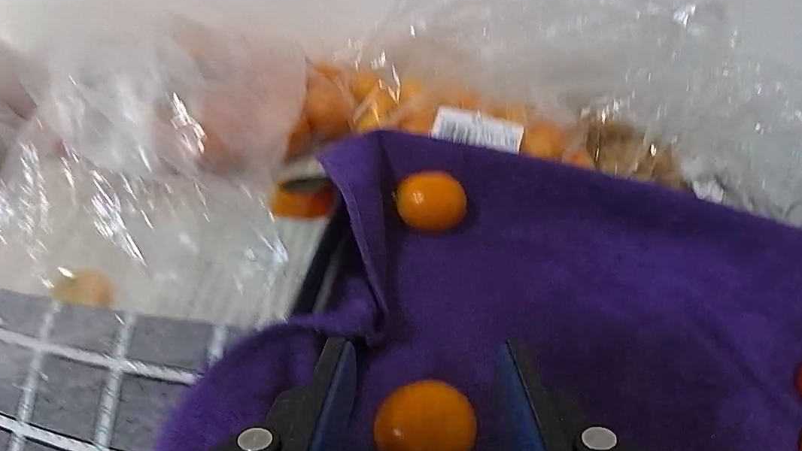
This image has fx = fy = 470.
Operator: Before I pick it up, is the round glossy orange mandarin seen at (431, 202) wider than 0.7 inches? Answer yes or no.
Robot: yes
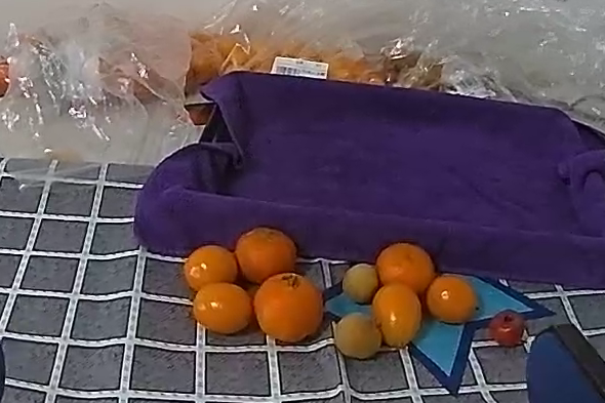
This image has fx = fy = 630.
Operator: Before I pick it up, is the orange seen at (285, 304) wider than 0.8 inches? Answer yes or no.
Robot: yes
